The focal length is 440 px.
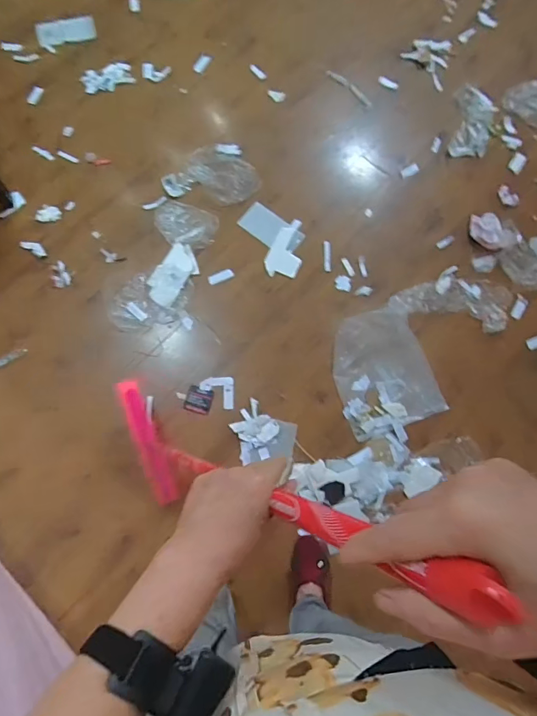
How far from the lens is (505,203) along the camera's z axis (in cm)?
147.1

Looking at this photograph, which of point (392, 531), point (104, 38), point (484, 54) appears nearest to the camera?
point (392, 531)

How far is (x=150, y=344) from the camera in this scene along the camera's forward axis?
50.56 inches

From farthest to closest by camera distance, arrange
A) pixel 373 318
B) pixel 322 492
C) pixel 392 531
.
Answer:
pixel 373 318 → pixel 322 492 → pixel 392 531

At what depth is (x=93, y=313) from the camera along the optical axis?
1.290 meters

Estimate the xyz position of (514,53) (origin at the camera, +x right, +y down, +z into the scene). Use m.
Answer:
(0.958, -1.188, 1.698)

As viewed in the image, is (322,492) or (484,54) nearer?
(322,492)

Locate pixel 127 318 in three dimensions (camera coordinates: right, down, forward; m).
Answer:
(-0.416, -0.115, 1.280)

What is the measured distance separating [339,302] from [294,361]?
0.225 meters

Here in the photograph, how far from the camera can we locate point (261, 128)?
1.620 metres

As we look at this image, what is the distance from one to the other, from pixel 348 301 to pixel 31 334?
0.942 m

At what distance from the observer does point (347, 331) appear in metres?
1.295

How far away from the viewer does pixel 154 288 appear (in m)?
1.301

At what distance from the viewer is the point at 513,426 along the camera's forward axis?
1.224m

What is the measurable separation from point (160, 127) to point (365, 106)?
2.402 feet

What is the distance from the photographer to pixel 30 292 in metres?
1.298

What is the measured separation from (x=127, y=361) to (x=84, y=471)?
1.065 ft

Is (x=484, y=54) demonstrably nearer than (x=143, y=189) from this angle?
No

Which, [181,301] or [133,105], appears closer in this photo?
[181,301]

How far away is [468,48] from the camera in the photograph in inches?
60.58

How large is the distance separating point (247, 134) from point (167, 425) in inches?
44.39

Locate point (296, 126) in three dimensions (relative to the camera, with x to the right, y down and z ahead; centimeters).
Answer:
(10.2, -85.1, 159.7)

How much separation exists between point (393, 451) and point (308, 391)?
11.55 inches
